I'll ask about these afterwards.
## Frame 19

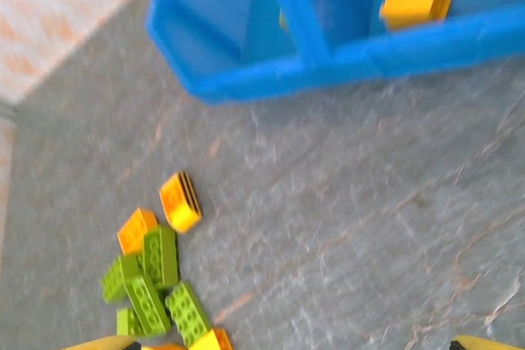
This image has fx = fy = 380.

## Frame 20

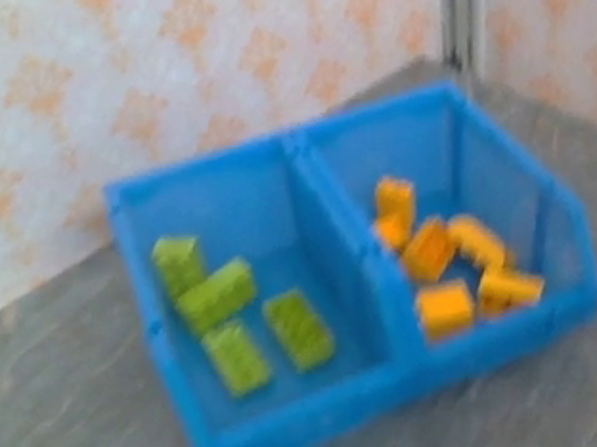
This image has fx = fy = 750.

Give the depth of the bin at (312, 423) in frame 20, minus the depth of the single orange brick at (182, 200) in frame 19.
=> 9.5 centimetres
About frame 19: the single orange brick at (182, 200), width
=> approximately 3.8 centimetres
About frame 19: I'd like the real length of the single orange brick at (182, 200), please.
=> approximately 6.2 centimetres
